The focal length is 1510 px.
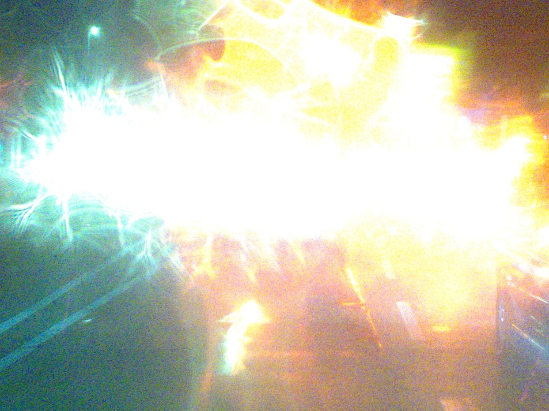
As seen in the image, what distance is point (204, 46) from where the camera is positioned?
38.8m

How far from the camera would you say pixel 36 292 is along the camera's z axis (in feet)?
52.0

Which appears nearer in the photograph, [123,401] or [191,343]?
[123,401]

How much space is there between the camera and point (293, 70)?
47264mm

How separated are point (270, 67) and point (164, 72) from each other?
10.8 feet

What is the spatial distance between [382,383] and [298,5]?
3760cm

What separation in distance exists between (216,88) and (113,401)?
38.4 metres

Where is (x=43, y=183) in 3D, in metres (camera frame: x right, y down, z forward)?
(-7.52, -0.73, 49.34)

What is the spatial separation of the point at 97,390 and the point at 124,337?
9.40 ft

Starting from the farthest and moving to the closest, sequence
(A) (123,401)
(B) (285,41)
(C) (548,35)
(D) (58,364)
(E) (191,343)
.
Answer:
(C) (548,35) > (B) (285,41) > (E) (191,343) > (D) (58,364) > (A) (123,401)

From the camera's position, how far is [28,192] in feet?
140

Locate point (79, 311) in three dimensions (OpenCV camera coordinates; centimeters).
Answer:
(-180, 98, 1401)

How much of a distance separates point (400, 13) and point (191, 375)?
63.6 m

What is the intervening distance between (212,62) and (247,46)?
3.97 ft

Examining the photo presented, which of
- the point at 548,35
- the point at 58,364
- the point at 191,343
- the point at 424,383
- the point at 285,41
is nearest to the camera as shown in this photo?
the point at 424,383

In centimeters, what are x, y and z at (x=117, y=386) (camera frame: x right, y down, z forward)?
(-103, 117, 992)

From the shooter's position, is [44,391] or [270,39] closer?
[44,391]

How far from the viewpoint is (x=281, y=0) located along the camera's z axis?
47.0 metres

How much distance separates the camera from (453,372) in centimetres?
1066

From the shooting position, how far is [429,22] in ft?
239

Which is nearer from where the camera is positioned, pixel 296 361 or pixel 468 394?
pixel 468 394

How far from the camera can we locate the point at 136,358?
11051 millimetres

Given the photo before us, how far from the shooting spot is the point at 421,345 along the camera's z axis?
481 inches
